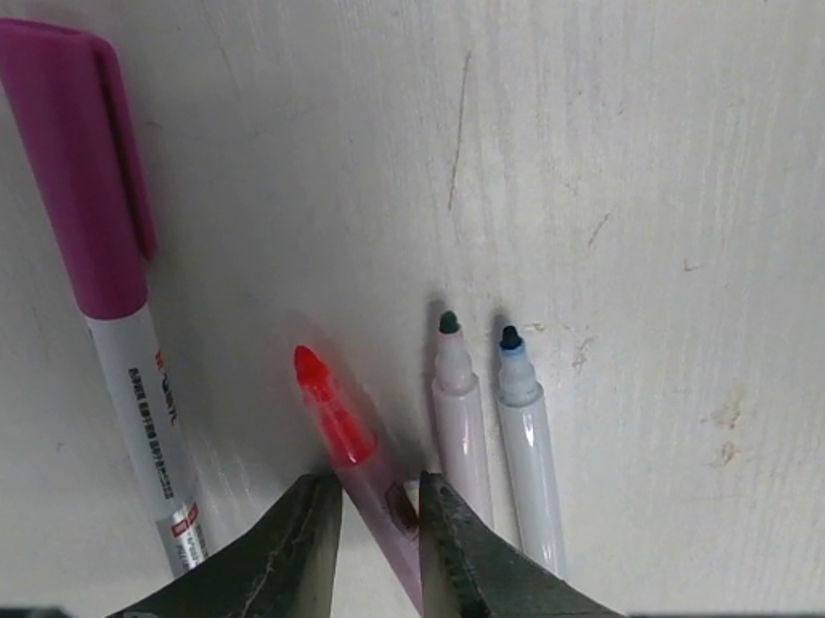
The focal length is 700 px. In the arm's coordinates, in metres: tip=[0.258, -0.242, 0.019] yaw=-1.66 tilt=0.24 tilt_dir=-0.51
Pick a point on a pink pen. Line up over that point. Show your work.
Pink pen: at (353, 442)
Spot straight below the gripper: (374, 477)
Offset right in the image ≈ -0.004 m
Offset up in the image ≈ 0.014 m
Image right, in the arm's axes = (cos(yaw), sin(yaw)) = (cos(-1.66), sin(-1.66)) = (-0.089, -0.996)
Image up, in the arm's axes = (-sin(yaw), cos(yaw)) = (0.996, -0.089)
Move = offset right × image right + offset up × image up = -0.004 × (-0.089, -0.996) + 0.014 × (0.996, -0.089) = (0.014, 0.003) m
New position = tip + move = (0.258, -0.242) + (0.014, 0.003) = (0.272, -0.239) m
Length of the move = √(0.014² + 0.003²) = 0.014 m
Already lined up (within 0.02 m)? 0.014 < 0.02, so yes
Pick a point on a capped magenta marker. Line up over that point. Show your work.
Capped magenta marker: at (101, 241)
Spot straight below the gripper: (374, 477)
Offset right in the image ≈ -0.040 m
Offset up in the image ≈ 0.062 m
Image right, in the arm's axes = (cos(yaw), sin(yaw)) = (cos(-1.66), sin(-1.66)) = (-0.089, -0.996)
Image up, in the arm's axes = (-sin(yaw), cos(yaw)) = (0.996, -0.089)
Move = offset right × image right + offset up × image up = -0.040 × (-0.089, -0.996) + 0.062 × (0.996, -0.089) = (0.065, 0.034) m
New position = tip + move = (0.258, -0.242) + (0.065, 0.034) = (0.323, -0.208) m
Length of the move = √(0.065² + 0.034²) = 0.073 m
Already lined up (within 0.02 m)? 0.073 ≥ 0.02, so no
